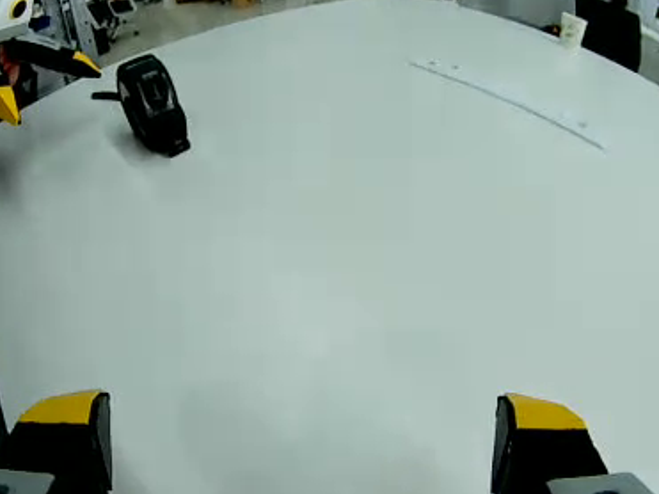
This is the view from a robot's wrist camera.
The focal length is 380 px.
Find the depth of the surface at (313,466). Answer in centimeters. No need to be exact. The surface at (313,466) sits 16 cm from the camera.
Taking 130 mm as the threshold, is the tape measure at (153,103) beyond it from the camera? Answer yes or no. Yes.
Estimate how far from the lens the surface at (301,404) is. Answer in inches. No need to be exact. The surface at (301,404) lies at roughly 7 in from the camera.
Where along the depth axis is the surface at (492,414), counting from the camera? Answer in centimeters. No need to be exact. The surface at (492,414) lies at roughly 17 cm from the camera.
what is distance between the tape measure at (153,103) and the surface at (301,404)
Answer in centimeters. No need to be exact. The distance from the tape measure at (153,103) to the surface at (301,404) is 29 cm.
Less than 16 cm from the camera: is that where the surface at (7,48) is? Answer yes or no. No.
